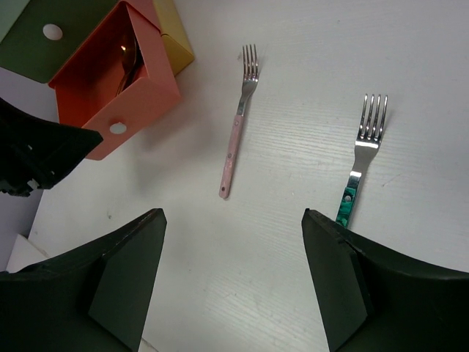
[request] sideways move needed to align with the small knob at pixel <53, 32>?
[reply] For the small knob at pixel <53, 32>: 23.2 cm to the left.
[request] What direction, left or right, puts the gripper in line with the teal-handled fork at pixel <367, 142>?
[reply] right
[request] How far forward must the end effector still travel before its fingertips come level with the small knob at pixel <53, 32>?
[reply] Roughly 29.4 cm ahead of the tips.
